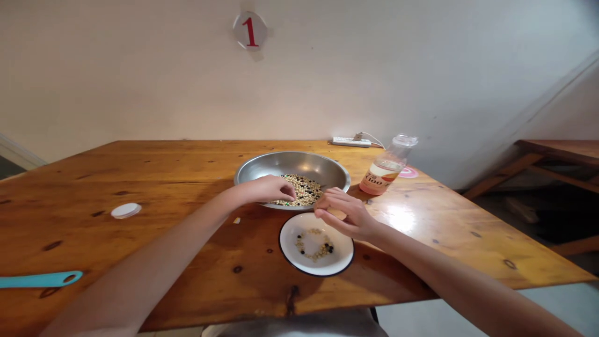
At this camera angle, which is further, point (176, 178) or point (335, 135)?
point (335, 135)

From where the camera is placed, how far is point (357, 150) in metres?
0.642

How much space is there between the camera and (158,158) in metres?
0.507

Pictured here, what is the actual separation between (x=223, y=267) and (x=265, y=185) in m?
0.171

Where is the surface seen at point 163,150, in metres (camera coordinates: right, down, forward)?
(-0.502, -0.095, 0.567)

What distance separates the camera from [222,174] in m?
0.435

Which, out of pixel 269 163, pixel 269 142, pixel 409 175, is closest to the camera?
pixel 269 163

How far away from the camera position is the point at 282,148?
2.020 ft

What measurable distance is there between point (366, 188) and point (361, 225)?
0.210 metres

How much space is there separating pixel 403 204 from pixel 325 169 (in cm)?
21.8

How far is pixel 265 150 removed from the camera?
59.3 centimetres

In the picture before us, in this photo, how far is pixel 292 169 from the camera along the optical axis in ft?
1.279

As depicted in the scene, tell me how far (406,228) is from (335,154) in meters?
0.382

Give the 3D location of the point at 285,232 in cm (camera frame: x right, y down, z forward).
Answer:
(-1.4, 13.9, 24.2)

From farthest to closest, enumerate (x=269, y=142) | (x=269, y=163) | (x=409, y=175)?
(x=269, y=142), (x=409, y=175), (x=269, y=163)

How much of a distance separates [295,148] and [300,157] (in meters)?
0.259

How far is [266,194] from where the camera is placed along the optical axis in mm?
234

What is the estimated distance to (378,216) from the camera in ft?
1.041

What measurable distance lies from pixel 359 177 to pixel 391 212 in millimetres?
154

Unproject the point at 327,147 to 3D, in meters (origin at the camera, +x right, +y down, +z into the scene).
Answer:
(0.153, -0.128, 0.654)

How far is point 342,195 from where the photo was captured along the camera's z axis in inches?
9.01

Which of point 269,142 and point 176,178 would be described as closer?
point 176,178

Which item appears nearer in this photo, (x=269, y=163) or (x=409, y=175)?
(x=269, y=163)
